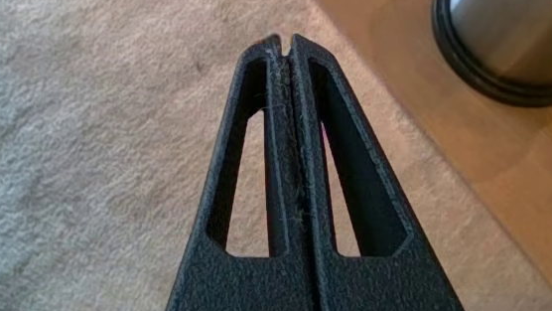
> depth from camera for the surface at (143, 201)
(in centimeters)
76.2 cm
> From the surface at (419, 134), how far is the surface at (183, 186)? (in centimeters)
29.8 cm
> The surface at (423, 19) closer than 150 cm to the lens?
yes
